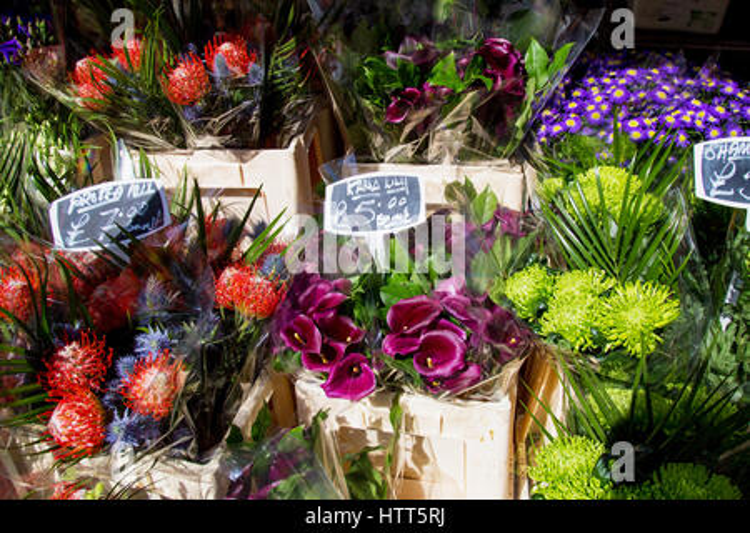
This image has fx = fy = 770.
- farther from camera (point 29,427 vs the purple flower bunch at 454,79): The purple flower bunch at 454,79
- camera-nearest of point 604,360 and the wooden crate at 429,438: Point 604,360
- point 695,433 depth from viewpoint: 88.2 centimeters
- point 390,104 z-depth: 129.2 centimeters
